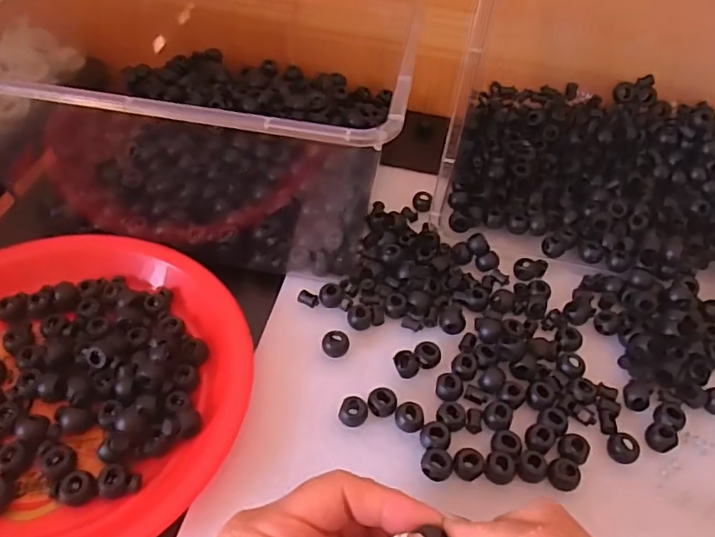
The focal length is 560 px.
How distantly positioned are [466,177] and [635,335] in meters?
0.18

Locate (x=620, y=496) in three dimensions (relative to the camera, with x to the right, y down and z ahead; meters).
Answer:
(0.149, 0.129, 0.319)

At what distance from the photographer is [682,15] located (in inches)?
18.27

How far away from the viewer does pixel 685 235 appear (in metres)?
0.44

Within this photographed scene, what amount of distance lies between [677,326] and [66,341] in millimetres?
396

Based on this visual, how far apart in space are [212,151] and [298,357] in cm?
18.4

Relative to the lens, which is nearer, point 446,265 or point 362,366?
point 362,366

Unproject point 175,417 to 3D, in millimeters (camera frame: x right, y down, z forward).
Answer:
(-103, 84, 317)

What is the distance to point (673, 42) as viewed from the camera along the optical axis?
475 mm

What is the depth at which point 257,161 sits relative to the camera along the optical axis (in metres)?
0.44

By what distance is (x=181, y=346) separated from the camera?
14.26 inches

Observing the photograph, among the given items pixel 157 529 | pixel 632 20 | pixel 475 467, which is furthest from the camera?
pixel 632 20

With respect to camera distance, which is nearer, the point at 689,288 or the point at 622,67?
the point at 689,288

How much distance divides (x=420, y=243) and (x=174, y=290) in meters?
0.18

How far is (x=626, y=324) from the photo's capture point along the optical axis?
392mm

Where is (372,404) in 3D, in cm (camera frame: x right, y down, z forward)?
(0.9, 8.2, 33.9)

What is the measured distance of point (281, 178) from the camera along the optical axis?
0.43 m

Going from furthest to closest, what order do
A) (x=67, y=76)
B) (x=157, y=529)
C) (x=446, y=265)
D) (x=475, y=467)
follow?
(x=67, y=76)
(x=446, y=265)
(x=475, y=467)
(x=157, y=529)

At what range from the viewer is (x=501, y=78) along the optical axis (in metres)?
0.51

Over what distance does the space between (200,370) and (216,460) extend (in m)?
0.07

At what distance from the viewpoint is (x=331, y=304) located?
394mm

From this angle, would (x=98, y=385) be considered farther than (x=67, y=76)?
No

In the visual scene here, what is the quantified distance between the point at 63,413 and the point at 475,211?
0.32 metres
